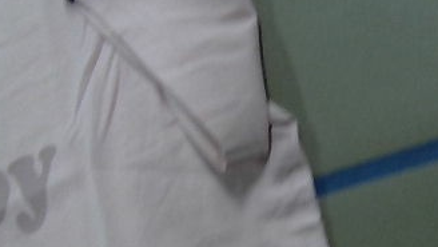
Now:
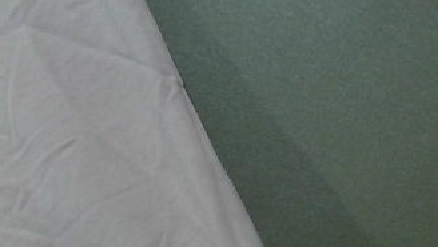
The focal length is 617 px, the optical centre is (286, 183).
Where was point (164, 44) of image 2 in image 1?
out of view
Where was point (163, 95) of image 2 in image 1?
out of view
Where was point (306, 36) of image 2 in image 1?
out of view
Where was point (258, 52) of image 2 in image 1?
out of view
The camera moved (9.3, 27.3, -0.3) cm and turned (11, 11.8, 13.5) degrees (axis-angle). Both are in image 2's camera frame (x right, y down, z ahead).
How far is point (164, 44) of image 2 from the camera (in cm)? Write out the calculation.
Same point in image 1: out of view, so can't triangulate
Depth by eye ≈ 22.5 cm
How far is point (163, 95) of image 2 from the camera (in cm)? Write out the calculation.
Same point in image 1: out of view, so can't triangulate
Depth by eye ≈ 22.0 cm
